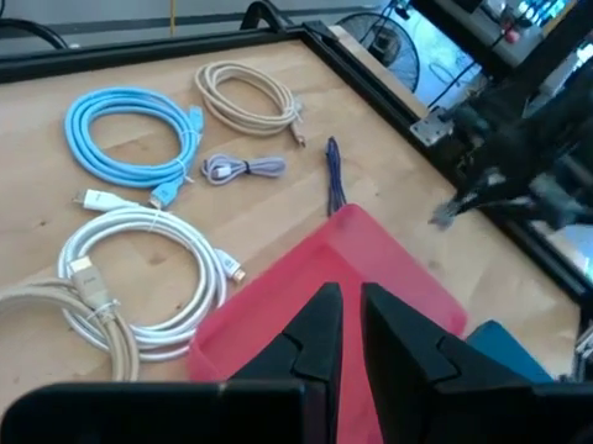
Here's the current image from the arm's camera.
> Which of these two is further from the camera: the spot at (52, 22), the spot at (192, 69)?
The spot at (52, 22) is the more distant one.
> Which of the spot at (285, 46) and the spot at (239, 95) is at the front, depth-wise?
The spot at (239, 95) sits closer.
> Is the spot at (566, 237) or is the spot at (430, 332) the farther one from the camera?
The more distant is the spot at (566, 237).
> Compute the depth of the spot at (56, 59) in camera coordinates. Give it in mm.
It's roughly 452 millimetres from the lens.
